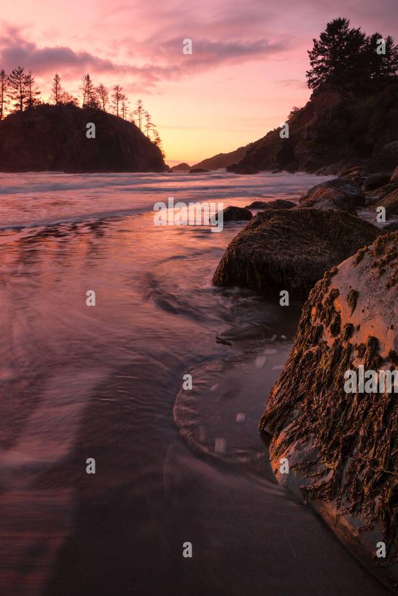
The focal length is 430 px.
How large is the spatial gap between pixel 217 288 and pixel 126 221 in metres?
8.18

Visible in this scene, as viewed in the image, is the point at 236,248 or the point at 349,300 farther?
the point at 236,248

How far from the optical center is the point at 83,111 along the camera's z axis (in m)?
71.7

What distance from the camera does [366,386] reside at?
2.19 metres

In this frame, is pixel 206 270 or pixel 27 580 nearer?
pixel 27 580

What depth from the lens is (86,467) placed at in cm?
260

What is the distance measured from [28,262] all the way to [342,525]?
6809 mm

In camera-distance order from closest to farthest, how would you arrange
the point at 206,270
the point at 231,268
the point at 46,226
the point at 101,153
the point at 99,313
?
the point at 99,313 < the point at 231,268 < the point at 206,270 < the point at 46,226 < the point at 101,153

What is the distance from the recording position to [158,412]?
3156 mm

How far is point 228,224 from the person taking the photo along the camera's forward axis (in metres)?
12.3

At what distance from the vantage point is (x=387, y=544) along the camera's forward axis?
6.29ft

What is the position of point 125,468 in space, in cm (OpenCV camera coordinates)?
(-42, 96, 259)

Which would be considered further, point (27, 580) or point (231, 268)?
point (231, 268)

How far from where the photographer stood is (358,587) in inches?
74.9

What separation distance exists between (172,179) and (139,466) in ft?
128

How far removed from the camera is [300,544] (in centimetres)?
209

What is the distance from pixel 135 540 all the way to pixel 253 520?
0.57 meters

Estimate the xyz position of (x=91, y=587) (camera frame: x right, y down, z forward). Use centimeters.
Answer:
(-44, 117, 191)

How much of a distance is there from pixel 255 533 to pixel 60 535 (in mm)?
911

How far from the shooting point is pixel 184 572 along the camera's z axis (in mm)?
1973

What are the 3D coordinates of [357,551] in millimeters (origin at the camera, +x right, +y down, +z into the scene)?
(677, 1069, 2010)

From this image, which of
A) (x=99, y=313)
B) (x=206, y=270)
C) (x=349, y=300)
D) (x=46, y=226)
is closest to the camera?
(x=349, y=300)

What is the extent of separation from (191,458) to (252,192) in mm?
24319
